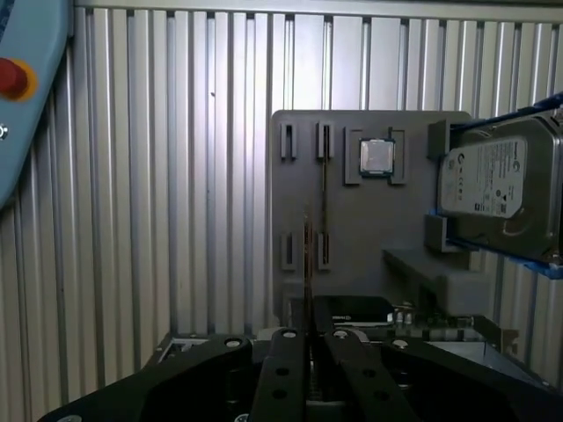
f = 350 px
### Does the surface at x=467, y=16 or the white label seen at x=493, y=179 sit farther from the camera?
the surface at x=467, y=16

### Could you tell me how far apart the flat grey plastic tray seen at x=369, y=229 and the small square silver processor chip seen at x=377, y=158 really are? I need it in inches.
roughly 2.9 inches

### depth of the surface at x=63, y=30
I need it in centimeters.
roughly 31.3 centimeters

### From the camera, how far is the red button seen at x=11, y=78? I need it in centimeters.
roughly 29.7 centimeters

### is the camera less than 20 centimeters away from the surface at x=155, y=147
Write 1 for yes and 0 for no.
0

